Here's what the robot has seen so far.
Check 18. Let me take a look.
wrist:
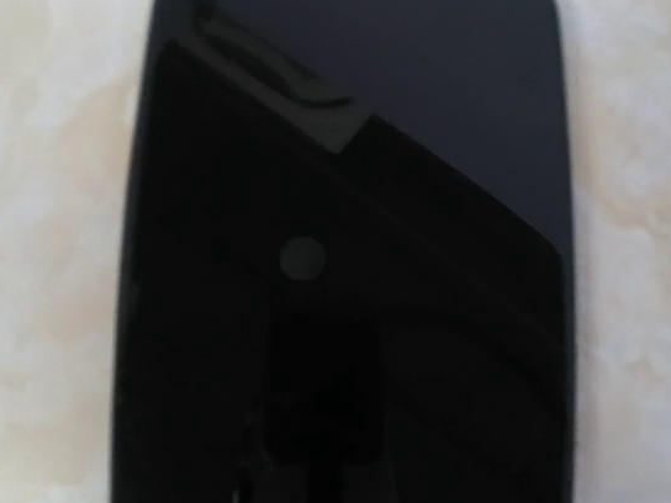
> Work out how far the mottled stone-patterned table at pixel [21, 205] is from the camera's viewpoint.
10.5 cm
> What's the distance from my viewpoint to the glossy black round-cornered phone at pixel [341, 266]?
9.6 cm
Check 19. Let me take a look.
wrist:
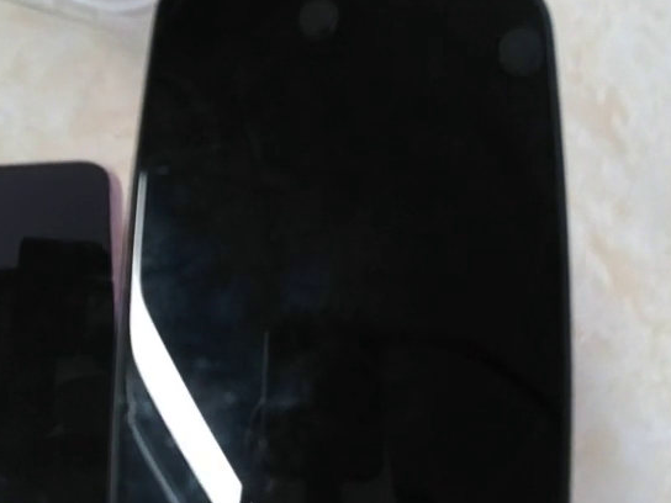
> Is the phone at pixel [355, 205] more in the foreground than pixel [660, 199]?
Yes
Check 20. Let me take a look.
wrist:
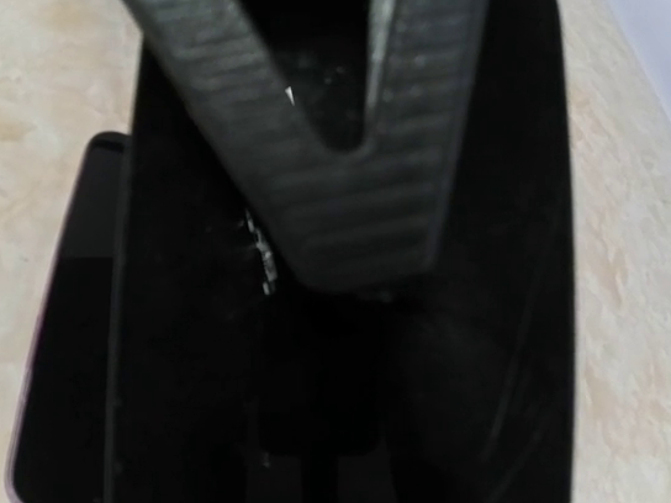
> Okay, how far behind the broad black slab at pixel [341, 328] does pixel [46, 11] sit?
16.1 cm
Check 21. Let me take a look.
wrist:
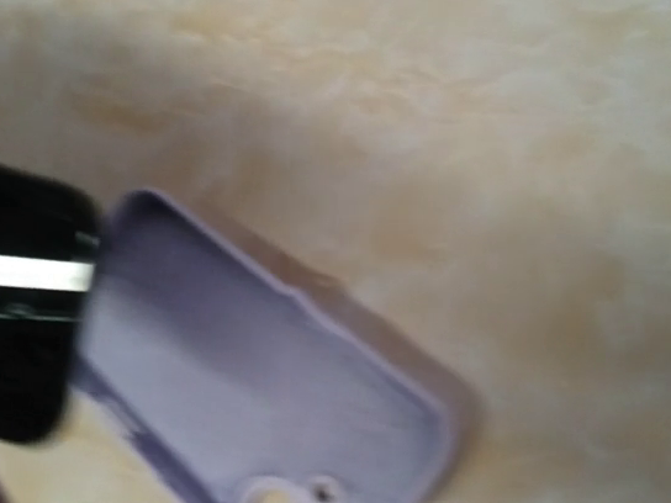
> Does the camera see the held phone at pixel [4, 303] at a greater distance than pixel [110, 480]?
No
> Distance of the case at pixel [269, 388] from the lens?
20.2 cm
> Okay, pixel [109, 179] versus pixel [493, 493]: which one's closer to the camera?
Pixel [493, 493]
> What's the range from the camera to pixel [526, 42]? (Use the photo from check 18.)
10.3 cm
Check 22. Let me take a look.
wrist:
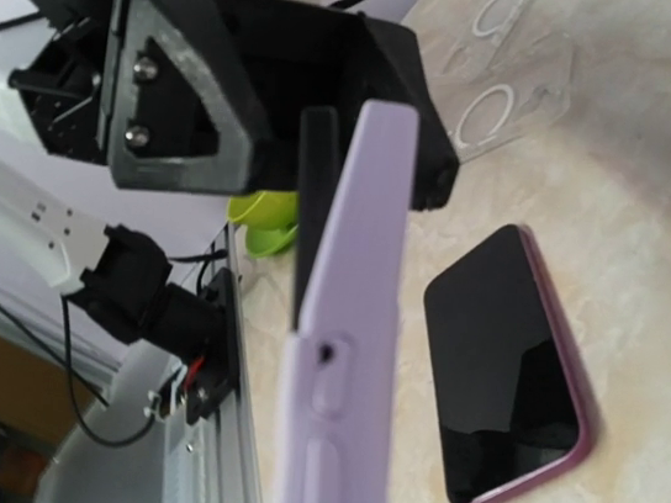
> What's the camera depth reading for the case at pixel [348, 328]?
7.4 cm
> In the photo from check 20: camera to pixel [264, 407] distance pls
9.2 cm
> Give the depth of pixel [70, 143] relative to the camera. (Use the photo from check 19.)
23.2 cm
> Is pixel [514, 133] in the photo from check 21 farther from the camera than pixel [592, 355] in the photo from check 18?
Yes
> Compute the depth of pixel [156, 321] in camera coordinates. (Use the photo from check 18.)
9.5 cm
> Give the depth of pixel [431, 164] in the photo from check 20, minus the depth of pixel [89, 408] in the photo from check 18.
-3.2 cm
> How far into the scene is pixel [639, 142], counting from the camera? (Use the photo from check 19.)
31.4 cm
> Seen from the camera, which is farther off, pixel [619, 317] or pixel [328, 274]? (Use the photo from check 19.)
Pixel [619, 317]
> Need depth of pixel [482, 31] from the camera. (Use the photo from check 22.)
49.7 cm
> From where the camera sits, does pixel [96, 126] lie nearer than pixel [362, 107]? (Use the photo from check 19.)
No
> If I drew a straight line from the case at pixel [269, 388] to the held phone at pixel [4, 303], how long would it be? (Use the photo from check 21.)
8.9 cm
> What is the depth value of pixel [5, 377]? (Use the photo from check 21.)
14.7 cm
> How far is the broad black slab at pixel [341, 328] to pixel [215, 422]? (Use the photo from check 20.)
2.3 cm
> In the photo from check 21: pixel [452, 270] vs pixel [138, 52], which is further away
Pixel [138, 52]
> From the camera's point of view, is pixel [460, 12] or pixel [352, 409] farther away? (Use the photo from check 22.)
Pixel [460, 12]
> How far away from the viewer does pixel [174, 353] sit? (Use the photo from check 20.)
9.3 cm
